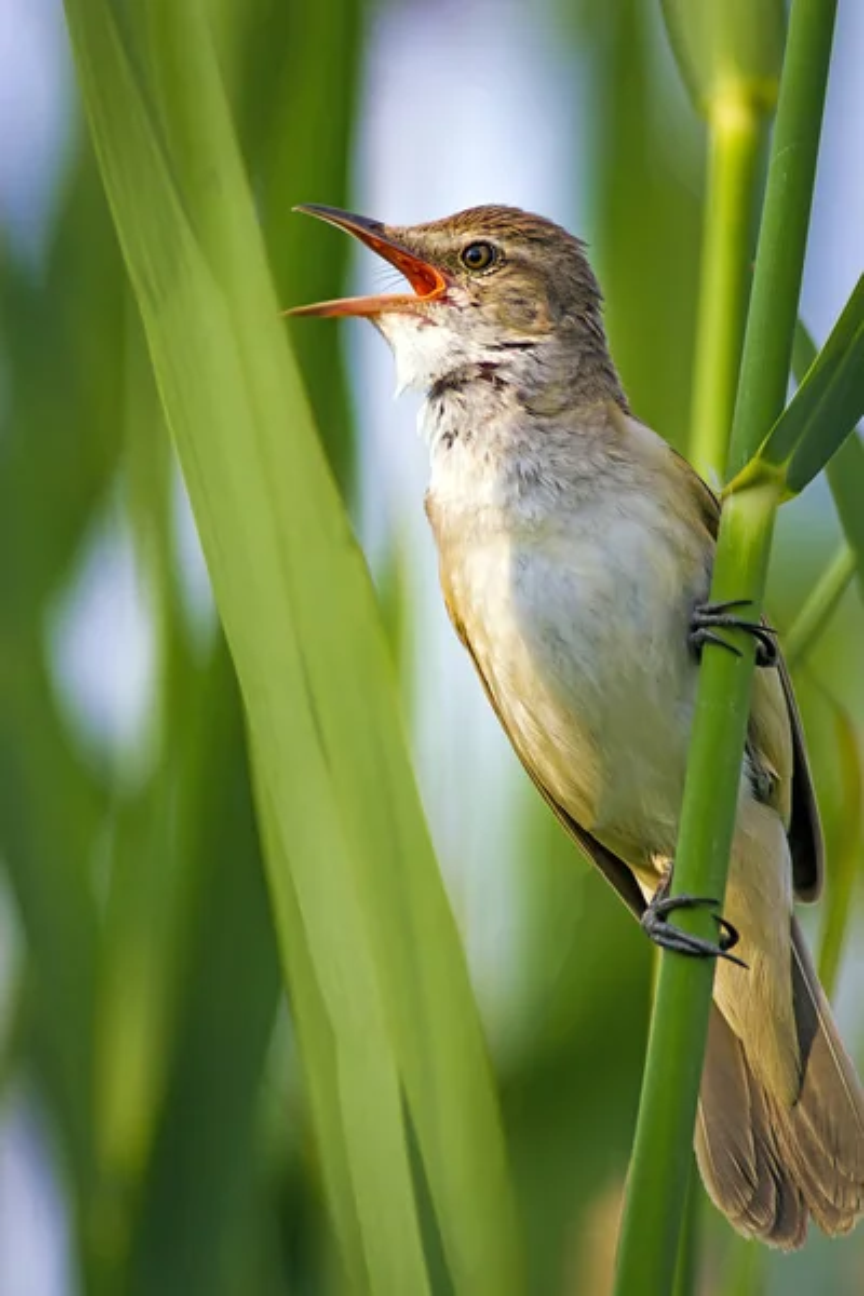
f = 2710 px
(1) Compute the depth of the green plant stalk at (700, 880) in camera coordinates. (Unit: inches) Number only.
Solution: 16.4
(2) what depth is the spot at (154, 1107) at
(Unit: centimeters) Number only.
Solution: 45.8
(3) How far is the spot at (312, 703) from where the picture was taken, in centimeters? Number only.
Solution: 43.6
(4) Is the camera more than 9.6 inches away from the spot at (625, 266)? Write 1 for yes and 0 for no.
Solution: 1
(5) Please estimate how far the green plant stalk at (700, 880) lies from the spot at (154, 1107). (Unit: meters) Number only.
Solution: 0.106
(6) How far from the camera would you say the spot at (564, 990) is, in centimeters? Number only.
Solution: 53.4
